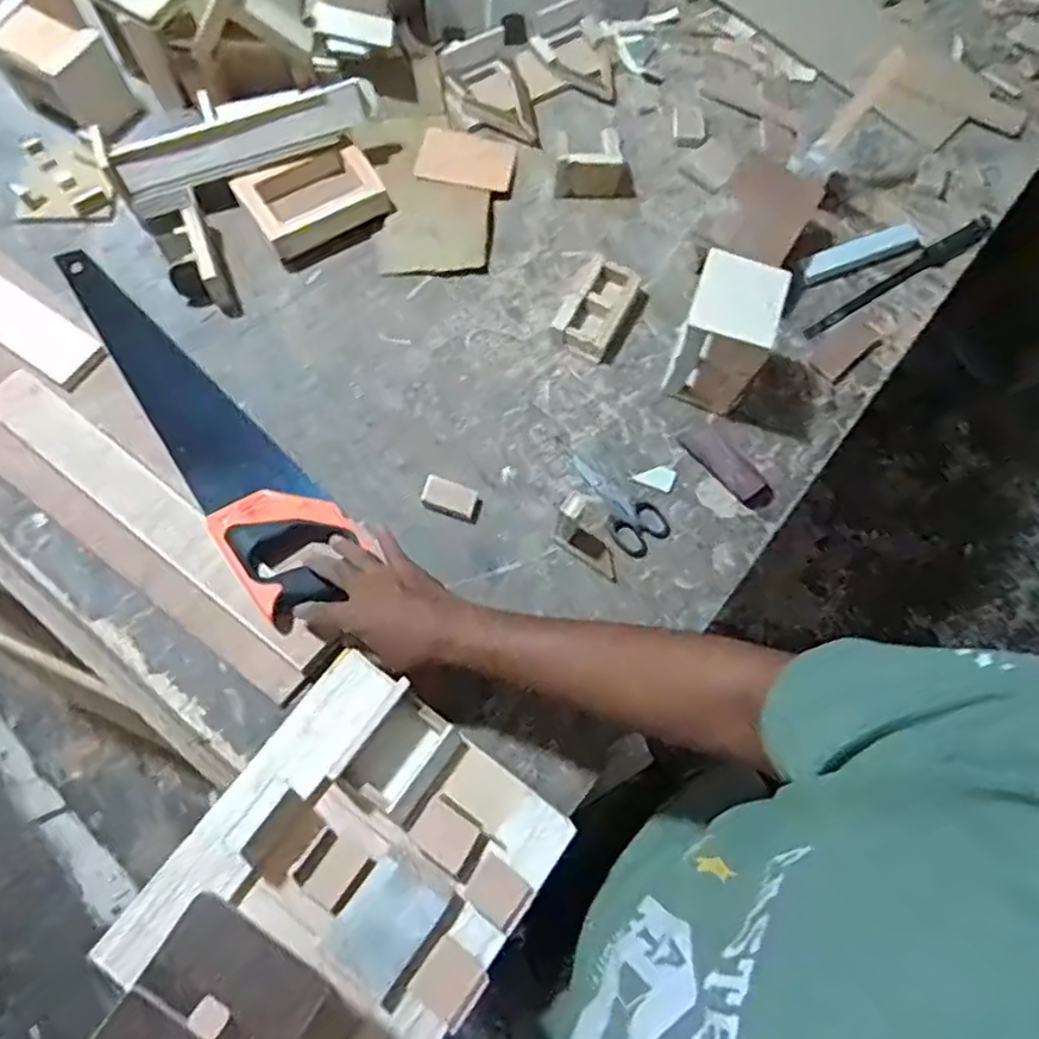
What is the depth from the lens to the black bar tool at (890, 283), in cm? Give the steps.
Edge pixels: (804, 330), (991, 225)
Real size across the line of sight: about 26.2 cm
Size in pixels = sqrt((991 - 804)^2 + (330 - 225)^2) = 214 px
Focal length: about 740 px
Distance from the camera = focal length * real size / size in pixels = 740 * 26.2 / 214 = 90.6 cm
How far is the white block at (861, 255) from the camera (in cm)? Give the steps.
Edge pixels: (802, 274), (917, 232)
Real size across the line of sight: about 14.9 cm
Size in pixels = sqrt((917 - 802)^2 + (274 - 232)^2) = 122 px
Distance from the camera = focal length * real size / size in pixels = 740 * 14.9 / 122 = 90.4 cm
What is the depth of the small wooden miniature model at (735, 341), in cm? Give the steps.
Edge pixels: (755, 260), (703, 409)
Real size across the line of sight: about 16.4 cm
Size in pixels = sqrt((755 - 703)^2 + (409 - 260)^2) = 158 px
Distance from the camera = focal length * real size / size in pixels = 740 * 16.4 / 158 = 76.8 cm
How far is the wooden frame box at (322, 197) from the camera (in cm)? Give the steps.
Edge pixels: (255, 224), (373, 167)
Real size across the line of sight: about 15.0 cm
Size in pixels = sqrt((373 - 255)^2 + (224 - 167)^2) = 131 px
Distance from the camera = focal length * real size / size in pixels = 740 * 15.0 / 131 = 84.7 cm
